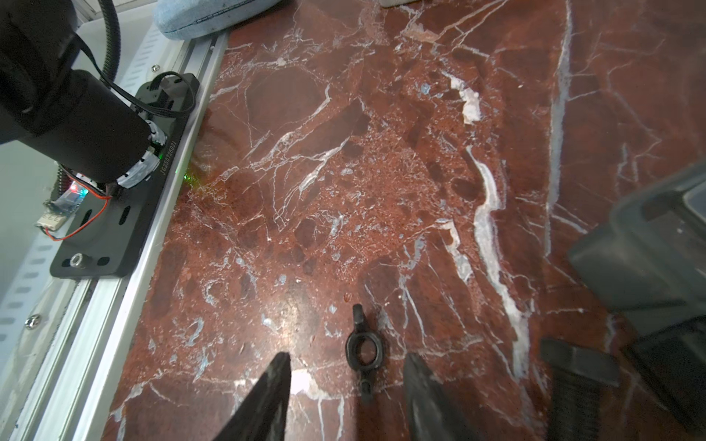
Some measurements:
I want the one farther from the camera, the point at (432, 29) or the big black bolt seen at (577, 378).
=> the point at (432, 29)
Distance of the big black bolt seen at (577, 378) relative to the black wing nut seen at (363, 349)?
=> 8.9 cm
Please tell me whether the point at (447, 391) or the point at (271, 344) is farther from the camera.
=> the point at (271, 344)
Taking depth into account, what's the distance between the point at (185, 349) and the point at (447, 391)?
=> 15.3 cm
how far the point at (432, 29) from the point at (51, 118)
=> 28.9 cm
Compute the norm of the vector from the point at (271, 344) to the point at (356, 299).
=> 5.6 cm
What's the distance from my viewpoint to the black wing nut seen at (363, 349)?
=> 13.4 cm
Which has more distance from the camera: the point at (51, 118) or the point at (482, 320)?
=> the point at (51, 118)
